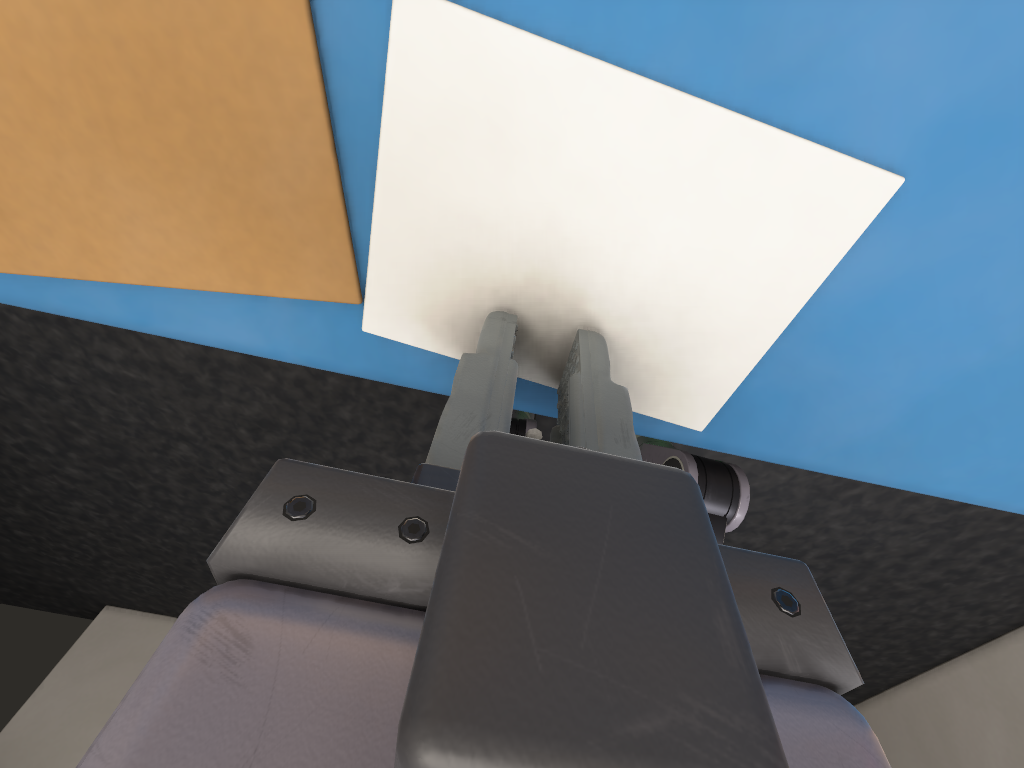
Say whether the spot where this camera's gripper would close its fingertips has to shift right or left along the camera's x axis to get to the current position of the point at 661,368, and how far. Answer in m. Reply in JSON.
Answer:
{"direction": "right", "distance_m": 0.045}

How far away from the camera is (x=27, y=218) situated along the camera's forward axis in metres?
0.144

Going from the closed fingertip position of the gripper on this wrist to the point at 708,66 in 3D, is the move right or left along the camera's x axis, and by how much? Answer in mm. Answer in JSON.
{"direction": "right", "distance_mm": 39}

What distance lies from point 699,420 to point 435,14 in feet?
0.507

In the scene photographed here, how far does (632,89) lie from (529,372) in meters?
0.093

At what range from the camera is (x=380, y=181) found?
0.127 meters

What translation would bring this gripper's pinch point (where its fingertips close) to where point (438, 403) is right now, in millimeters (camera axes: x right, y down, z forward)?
(-205, 63, 983)

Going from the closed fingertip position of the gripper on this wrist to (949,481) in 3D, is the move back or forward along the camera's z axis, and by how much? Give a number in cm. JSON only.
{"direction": "forward", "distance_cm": 2.4}

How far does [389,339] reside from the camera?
0.164 meters

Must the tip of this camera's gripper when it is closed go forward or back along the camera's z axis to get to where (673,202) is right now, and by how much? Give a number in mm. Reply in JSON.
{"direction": "back", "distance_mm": 34}

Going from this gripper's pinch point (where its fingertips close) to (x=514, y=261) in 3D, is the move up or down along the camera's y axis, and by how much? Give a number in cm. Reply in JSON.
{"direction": "up", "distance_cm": 2.8}

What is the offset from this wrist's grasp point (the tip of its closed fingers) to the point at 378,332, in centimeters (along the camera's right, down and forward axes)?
(-5.9, -0.8, 0.2)

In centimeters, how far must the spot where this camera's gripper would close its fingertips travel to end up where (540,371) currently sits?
0.9

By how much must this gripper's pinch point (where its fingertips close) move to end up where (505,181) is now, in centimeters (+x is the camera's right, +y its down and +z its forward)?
(-1.2, -4.7, -3.3)

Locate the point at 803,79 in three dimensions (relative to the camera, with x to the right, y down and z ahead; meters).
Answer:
(0.072, -0.075, 0.106)

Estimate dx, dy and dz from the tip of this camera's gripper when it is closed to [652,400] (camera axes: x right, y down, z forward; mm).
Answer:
(45, 18, 10)

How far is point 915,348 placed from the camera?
146mm

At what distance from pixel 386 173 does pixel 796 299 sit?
13.3 cm

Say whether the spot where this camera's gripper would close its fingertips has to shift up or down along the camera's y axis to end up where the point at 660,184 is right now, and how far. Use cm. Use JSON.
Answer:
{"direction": "up", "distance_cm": 4.5}

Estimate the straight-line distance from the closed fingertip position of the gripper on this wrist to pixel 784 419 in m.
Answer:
0.101
